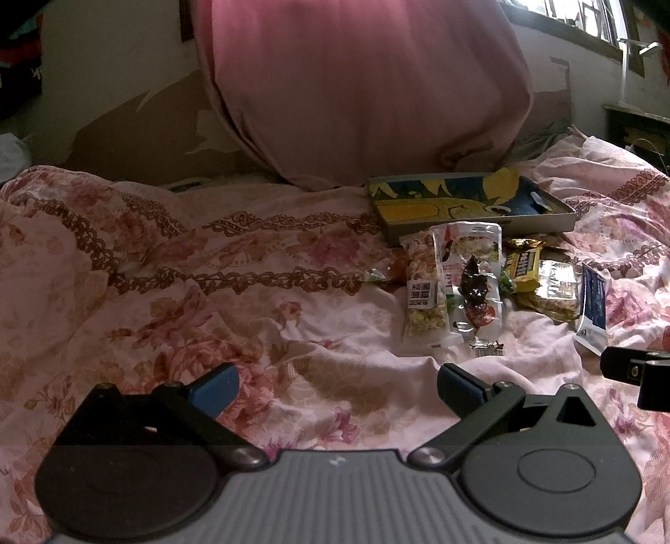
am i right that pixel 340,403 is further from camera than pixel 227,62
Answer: no
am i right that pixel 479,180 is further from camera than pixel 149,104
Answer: no
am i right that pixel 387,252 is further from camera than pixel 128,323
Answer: yes
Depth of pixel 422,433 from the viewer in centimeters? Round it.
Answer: 21
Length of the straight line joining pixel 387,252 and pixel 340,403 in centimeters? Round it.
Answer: 25
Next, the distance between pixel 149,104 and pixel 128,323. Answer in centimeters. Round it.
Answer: 80
